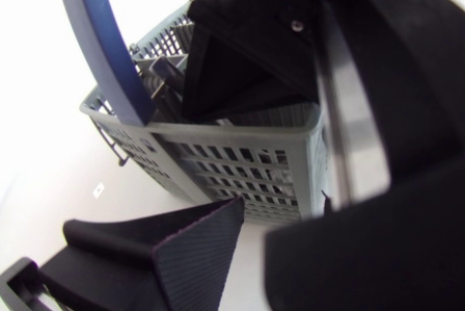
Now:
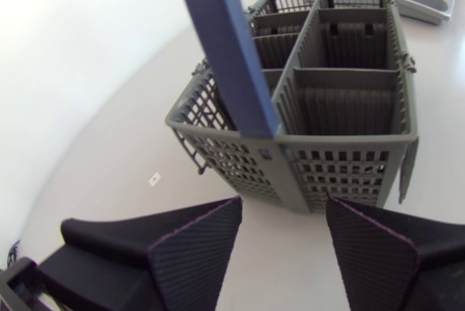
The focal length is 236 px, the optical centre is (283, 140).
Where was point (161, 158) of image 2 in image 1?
[105, 167]
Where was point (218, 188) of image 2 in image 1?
[160, 201]
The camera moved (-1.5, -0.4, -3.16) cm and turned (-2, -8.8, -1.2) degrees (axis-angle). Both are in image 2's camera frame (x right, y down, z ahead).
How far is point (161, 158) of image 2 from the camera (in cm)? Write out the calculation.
Same point in image 1: (105, 167)
Lens distortion: too large to triangulate
Estimated depth ≈ 29.7 cm
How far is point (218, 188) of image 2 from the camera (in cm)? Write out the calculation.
Same point in image 1: (160, 201)
Lens distortion: too large to triangulate
Estimated depth ≈ 24.5 cm
